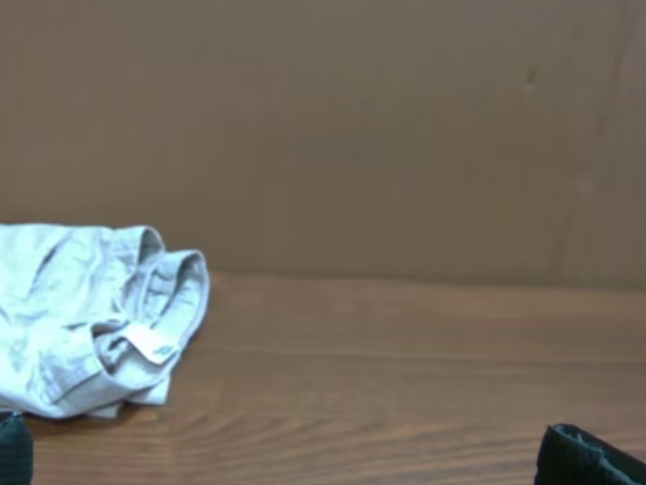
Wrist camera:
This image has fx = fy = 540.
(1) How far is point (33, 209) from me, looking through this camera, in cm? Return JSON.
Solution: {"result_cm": 60.5}
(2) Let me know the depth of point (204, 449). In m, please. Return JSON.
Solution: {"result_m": 0.392}
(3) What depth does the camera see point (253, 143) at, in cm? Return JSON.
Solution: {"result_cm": 59.9}
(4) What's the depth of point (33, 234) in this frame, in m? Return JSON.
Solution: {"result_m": 0.530}
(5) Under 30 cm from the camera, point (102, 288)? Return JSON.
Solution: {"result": false}
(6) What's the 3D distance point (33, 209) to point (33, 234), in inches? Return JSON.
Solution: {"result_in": 3.6}
